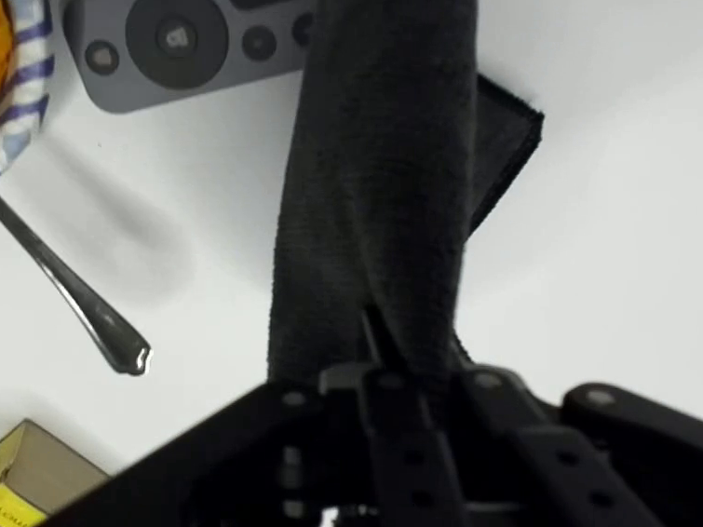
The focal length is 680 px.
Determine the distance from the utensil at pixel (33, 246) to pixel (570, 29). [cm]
22.3 cm
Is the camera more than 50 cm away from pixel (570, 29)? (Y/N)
N
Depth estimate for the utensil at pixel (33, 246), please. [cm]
24.5 cm
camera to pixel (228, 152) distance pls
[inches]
11.3 in
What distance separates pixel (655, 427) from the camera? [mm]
118 mm
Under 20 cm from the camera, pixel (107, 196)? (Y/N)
N
